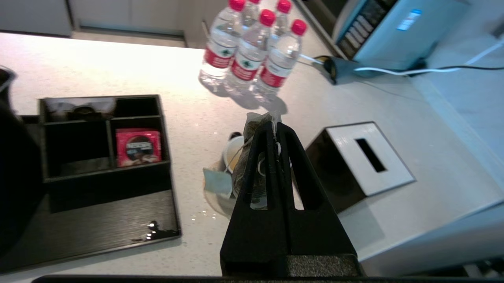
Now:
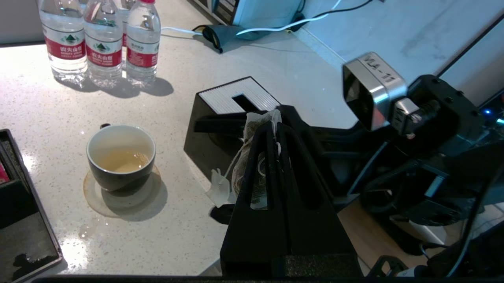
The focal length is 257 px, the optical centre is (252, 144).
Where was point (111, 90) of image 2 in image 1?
[237, 99]
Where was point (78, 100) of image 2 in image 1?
[212, 102]
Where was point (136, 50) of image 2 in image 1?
[272, 71]
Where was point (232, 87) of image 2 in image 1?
[356, 128]
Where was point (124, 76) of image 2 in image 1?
[251, 89]
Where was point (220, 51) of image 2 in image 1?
[334, 82]
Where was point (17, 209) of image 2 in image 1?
[158, 183]
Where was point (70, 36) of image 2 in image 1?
[226, 50]
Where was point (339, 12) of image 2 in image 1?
[473, 69]
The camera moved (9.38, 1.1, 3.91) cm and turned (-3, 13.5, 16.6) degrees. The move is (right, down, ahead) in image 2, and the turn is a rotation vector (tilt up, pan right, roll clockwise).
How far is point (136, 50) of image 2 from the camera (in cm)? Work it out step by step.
In image 1: (272, 71)
Lens distortion: small
Corrected for the turn = (272, 71) rotated by (3, -13.5, -16.6) degrees = (187, 61)
Disparity in x = 187 - 136 = 51 px
Pixels from centre = 187 - 252 = -65 px
Depth = (focal length * move right - pixels from centre * move ahead) / disparity = (257 * 9.38 - (-65) * 3.91) / 51 = (2410.66 - (-254.15)) / 51 = 2664.81 / 51 = 52.3 cm
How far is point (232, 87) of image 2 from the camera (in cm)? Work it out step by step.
In image 1: (356, 128)
Lens distortion: small
Corrected for the turn = (356, 128) rotated by (3, -13.5, -16.6) degrees = (282, 97)
Disparity in x = 282 - 232 = 50 px
Pixels from centre = 282 - 252 = 30 px
Depth = (focal length * move right - pixels from centre * move ahead) / disparity = (257 * 9.38 - 30 * 3.91) / 50 = (2410.66 - 117.3) / 50 = 2293.36 / 50 = 45.9 cm
